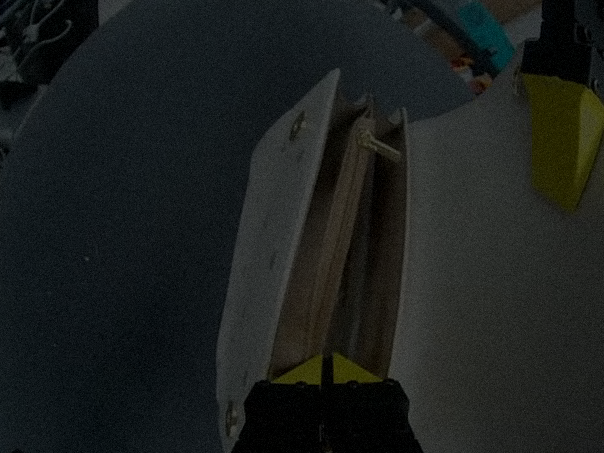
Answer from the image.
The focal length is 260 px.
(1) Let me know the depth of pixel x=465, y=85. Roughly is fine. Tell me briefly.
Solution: 509 millimeters or so.
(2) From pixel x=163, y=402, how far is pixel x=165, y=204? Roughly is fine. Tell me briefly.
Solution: That's roughly 150 millimeters.
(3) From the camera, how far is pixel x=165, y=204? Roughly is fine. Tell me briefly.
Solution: Roughly 182 millimeters from the viewpoint.
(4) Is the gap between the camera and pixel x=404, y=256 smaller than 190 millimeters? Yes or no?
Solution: Yes.
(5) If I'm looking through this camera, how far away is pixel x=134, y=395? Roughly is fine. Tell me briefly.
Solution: Pixel x=134, y=395 sits about 136 millimeters away.
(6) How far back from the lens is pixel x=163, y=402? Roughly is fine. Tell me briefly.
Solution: 143 millimeters or so.
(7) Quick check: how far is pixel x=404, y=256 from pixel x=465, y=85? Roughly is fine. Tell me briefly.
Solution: They're about 656 millimeters apart.
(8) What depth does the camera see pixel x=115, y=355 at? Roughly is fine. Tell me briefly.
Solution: It's roughly 139 millimeters from the lens.
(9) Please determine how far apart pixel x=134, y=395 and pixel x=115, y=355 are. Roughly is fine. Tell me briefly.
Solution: 33 millimeters or so.
